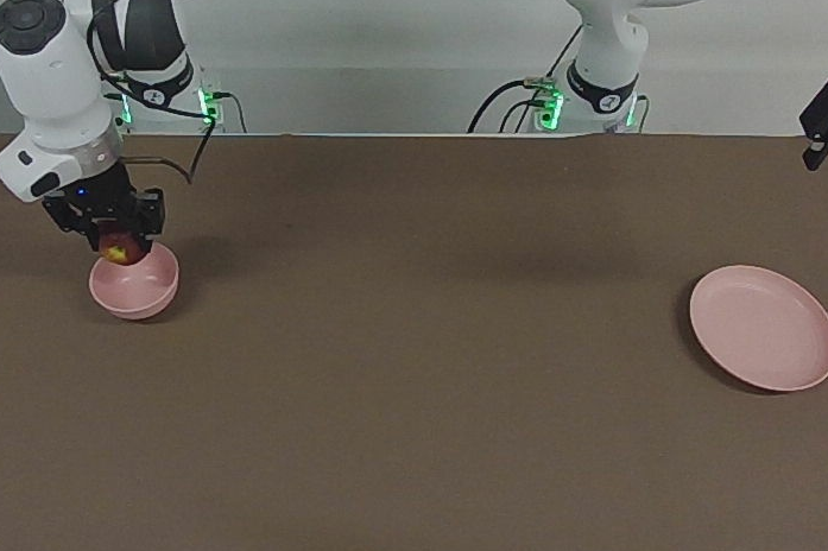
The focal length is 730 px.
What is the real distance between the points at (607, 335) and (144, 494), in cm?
64.5
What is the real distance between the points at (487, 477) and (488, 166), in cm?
53.2
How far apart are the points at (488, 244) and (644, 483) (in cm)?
40.0
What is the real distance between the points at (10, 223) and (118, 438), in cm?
41.8
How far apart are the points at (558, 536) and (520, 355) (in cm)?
24.1
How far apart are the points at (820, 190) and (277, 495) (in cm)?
98.0
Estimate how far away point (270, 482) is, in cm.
88.4
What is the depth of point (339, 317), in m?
1.03
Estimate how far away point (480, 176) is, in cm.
119.1
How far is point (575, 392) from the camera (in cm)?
96.4
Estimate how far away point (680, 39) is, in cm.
186.1
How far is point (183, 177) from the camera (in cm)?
117.9
